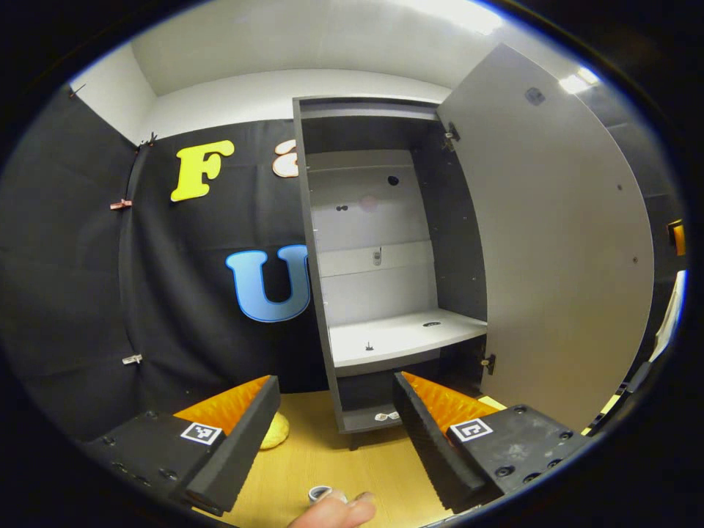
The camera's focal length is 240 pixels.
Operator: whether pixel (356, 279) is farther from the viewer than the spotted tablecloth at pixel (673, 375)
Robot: I don't see the spotted tablecloth anywhere in the frame.
